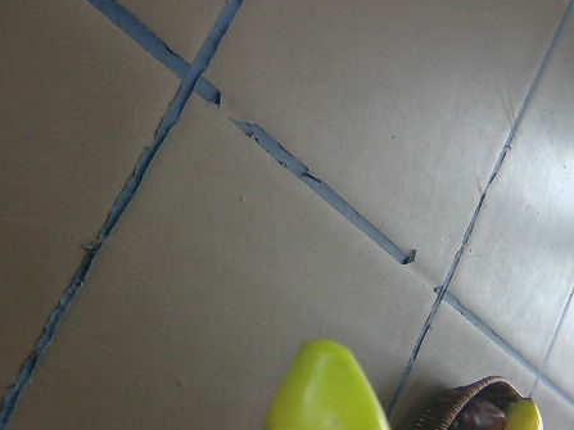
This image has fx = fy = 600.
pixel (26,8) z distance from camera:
263mm.
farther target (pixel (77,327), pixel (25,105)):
Pixel (77,327).
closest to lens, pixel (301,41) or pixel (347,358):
Pixel (347,358).
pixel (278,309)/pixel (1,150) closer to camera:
Pixel (1,150).
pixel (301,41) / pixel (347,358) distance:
270mm.
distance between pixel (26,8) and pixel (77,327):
168mm.
